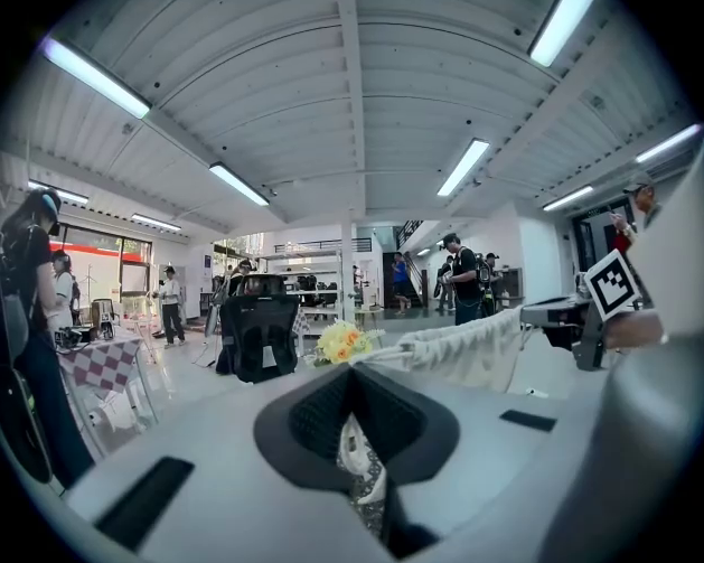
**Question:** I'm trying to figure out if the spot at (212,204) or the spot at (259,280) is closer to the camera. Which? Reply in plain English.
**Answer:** Should be the spot at (259,280).

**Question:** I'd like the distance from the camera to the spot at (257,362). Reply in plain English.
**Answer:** About 106 cm from the camera.

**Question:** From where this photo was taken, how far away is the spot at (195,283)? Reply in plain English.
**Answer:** I'd estimate 402 cm.

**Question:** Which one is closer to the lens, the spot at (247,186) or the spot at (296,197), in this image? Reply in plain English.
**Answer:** The spot at (247,186) is closest.

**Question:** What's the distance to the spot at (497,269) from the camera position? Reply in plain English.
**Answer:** 339 cm from the camera.

